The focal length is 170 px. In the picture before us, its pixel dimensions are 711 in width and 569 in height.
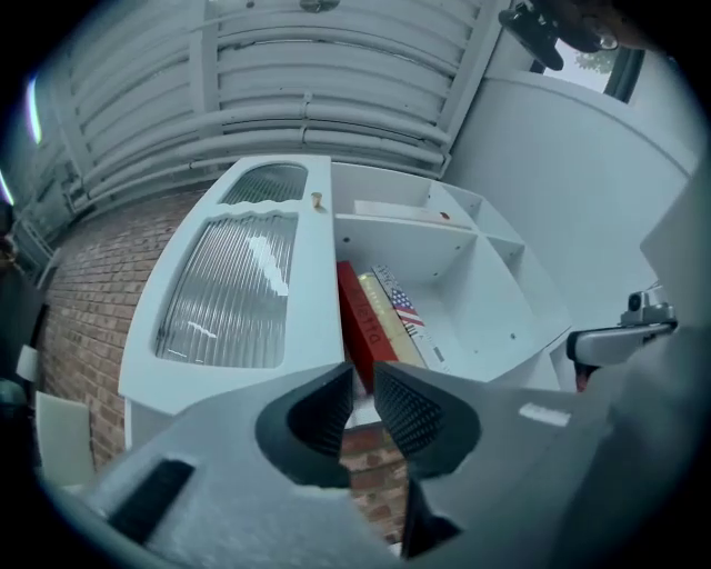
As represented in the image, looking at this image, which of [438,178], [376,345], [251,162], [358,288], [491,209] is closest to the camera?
[376,345]

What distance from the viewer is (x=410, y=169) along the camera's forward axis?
3.559 feet

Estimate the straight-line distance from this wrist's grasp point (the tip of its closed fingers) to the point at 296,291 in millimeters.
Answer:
122

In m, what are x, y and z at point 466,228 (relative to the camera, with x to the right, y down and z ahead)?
(0.292, -0.145, 0.403)

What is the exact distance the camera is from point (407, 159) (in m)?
1.042

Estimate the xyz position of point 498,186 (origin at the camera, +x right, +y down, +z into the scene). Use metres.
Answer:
(0.884, -0.607, 0.799)

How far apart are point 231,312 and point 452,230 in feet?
1.547

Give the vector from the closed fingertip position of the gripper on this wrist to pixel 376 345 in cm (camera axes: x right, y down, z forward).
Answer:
(1.8, 4.8, 14.4)

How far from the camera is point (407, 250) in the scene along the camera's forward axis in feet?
1.373

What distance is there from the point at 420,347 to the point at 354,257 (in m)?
0.253

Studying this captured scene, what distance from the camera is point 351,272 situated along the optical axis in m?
0.325

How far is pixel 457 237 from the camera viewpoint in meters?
0.402

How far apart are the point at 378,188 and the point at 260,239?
0.493 meters

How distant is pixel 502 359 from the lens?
31.5 cm

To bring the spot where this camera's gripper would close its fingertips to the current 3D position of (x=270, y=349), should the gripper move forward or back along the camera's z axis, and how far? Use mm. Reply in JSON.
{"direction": "forward", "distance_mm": 45}

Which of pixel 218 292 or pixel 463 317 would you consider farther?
pixel 463 317

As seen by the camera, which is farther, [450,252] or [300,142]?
[300,142]

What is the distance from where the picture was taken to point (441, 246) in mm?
424

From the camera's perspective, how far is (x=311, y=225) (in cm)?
26.0

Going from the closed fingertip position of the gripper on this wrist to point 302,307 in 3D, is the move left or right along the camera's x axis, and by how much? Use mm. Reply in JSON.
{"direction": "left", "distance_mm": 71}

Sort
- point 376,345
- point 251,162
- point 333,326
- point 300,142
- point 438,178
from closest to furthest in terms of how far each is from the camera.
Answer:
point 333,326
point 376,345
point 251,162
point 300,142
point 438,178

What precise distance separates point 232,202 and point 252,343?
0.968 feet

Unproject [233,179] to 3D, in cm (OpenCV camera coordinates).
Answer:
(-31.3, -25.4, 32.1)

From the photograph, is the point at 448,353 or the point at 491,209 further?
the point at 491,209

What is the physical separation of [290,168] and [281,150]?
2.556 ft

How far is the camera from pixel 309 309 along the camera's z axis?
180mm

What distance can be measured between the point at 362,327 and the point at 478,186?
1328 mm
